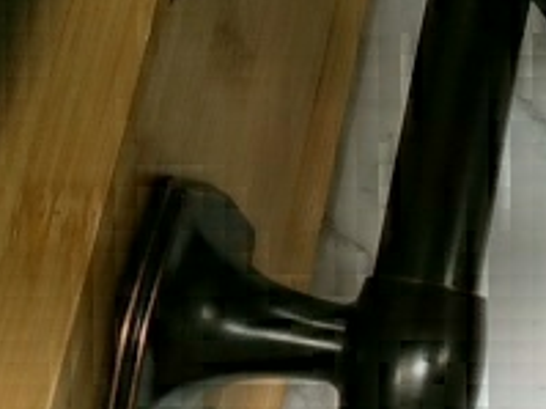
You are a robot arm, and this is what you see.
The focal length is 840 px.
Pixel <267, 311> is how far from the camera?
Pixel <267, 311> sits about 0.144 metres away.
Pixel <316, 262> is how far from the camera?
Pixel <316, 262> sits about 0.256 metres away.
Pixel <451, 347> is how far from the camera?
Pixel <451, 347> sits about 0.131 metres away.
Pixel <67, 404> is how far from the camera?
Pixel <67, 404> sits about 0.136 metres away.
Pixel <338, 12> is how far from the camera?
Pixel <338, 12> sits about 0.237 metres away.
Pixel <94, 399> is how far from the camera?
Pixel <94, 399> sits about 0.144 metres away.
